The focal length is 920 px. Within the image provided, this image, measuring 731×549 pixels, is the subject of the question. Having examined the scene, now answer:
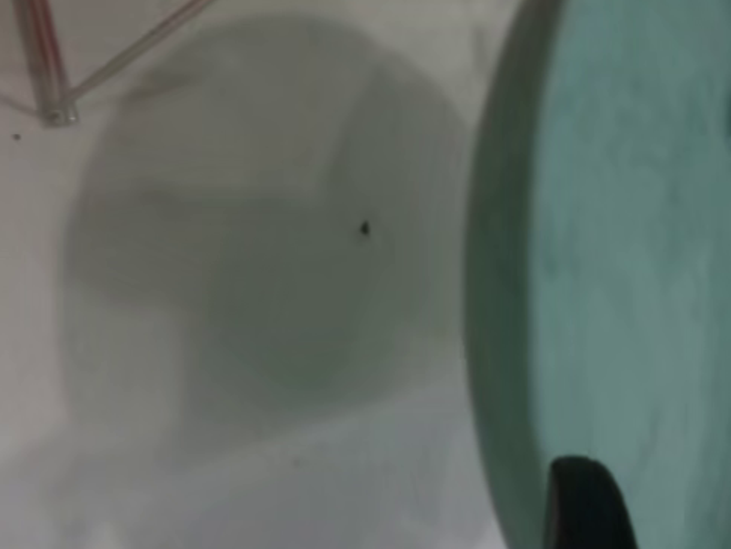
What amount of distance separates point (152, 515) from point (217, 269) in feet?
0.242

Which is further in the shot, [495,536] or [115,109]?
[495,536]

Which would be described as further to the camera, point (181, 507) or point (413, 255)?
point (413, 255)

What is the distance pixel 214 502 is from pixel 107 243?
0.262 feet

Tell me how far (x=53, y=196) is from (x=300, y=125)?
9.2 cm

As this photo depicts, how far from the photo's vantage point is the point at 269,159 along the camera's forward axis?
0.985 feet

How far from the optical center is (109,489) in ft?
0.808

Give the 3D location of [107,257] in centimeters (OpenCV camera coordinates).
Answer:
(-7.0, -0.5, 25.6)

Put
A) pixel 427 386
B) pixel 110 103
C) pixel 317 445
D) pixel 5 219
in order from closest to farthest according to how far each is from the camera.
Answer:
pixel 5 219 < pixel 110 103 < pixel 317 445 < pixel 427 386

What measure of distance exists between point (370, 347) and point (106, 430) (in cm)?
10.0

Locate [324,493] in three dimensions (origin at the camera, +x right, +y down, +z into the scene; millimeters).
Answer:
(-13, 71, 295)

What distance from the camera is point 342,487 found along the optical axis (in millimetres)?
301

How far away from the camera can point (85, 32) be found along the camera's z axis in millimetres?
262

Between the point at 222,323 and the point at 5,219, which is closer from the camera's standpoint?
the point at 5,219

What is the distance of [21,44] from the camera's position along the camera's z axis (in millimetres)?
249

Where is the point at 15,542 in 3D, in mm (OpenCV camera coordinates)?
(-85, 65, 228)

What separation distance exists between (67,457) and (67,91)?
9.8cm

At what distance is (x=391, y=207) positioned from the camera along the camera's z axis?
33.5 centimetres

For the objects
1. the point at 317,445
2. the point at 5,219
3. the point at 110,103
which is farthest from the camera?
the point at 317,445

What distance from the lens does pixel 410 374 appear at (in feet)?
1.082

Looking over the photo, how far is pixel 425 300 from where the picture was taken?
341 millimetres

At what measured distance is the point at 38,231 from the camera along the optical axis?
244 mm

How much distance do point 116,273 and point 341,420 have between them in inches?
3.56
